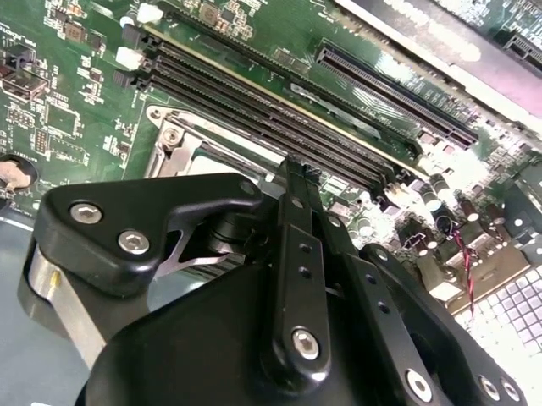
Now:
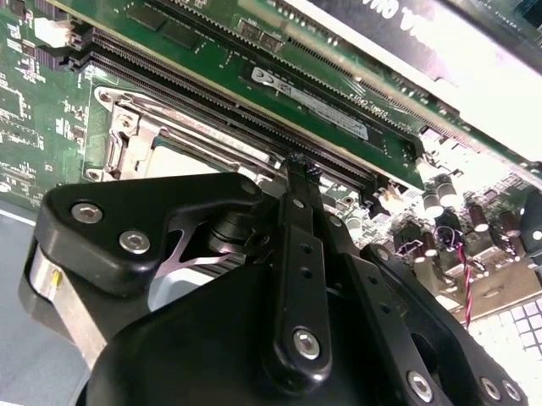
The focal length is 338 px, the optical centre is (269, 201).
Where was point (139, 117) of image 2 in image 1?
[184, 130]
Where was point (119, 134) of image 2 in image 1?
[163, 147]
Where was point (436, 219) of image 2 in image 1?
[434, 213]
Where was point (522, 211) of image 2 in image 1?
[503, 205]
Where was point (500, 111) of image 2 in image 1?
[491, 85]
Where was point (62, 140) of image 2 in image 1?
[107, 156]
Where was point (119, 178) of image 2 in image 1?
hidden
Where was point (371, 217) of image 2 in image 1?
[382, 211]
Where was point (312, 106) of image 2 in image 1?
[338, 113]
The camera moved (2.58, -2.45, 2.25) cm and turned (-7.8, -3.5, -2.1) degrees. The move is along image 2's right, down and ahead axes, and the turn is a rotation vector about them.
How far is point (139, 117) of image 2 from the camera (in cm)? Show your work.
Same point in image 1: (184, 130)
Lens distortion: small
Without the rotation = (184, 130) rotated by (7.8, 3.5, 2.1) degrees = (206, 79)
Shift in x = 206 − 139 = 67 px
Pixels from centre = 206 − 269 = -63 px
Depth = (focal length × move right − pixels from centre × move ahead) / shift = (338 × 2.58 − (-63) × 2.25) / 67 = (872.04 − (-141.75)) / 67 = 1013.79 / 67 = 15.1 cm
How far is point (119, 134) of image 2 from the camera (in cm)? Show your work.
Same point in image 1: (163, 147)
Lens distortion: small
Without the rotation = (163, 147) rotated by (7.8, 3.5, 2.1) degrees = (185, 96)
Shift in x = 185 − 119 = 66 px
Pixels from centre = 185 − 269 = -84 px
Depth = (focal length × move right − pixels from centre × move ahead) / shift = (338 × 2.58 − (-84) × 2.25) / 66 = (872.04 − (-189)) / 66 = 1061.04 / 66 = 16.1 cm
